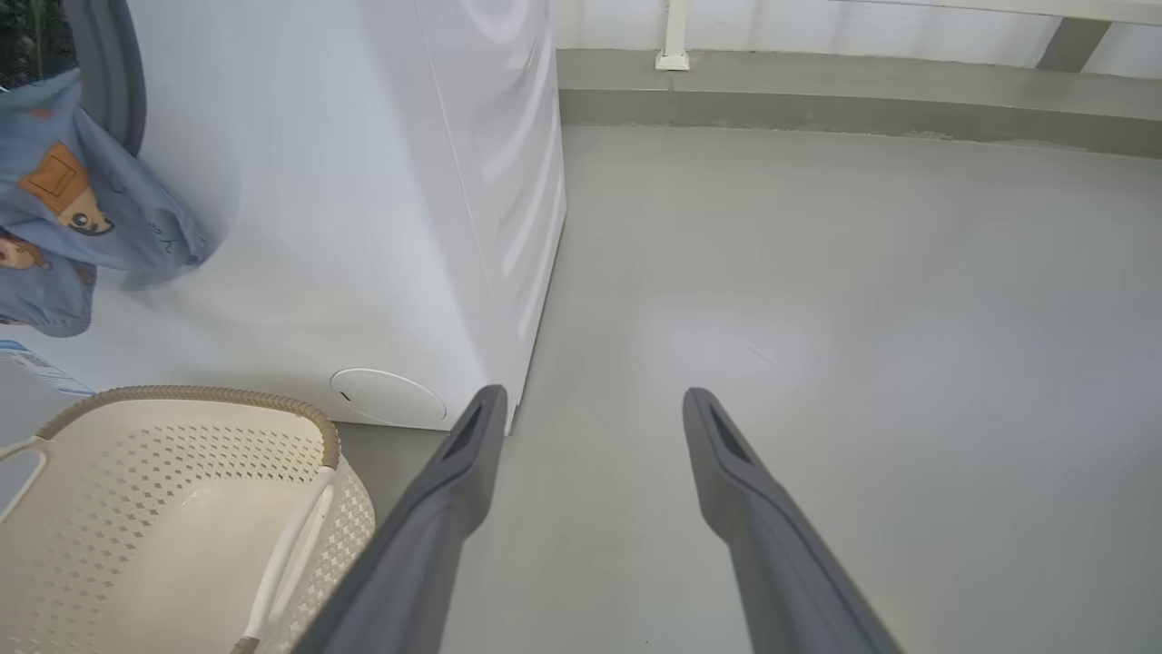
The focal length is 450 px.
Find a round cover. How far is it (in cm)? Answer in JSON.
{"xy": [385, 397], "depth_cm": 40.6}
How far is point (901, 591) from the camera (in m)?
0.345
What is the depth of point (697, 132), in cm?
86.8
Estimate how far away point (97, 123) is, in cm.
23.5
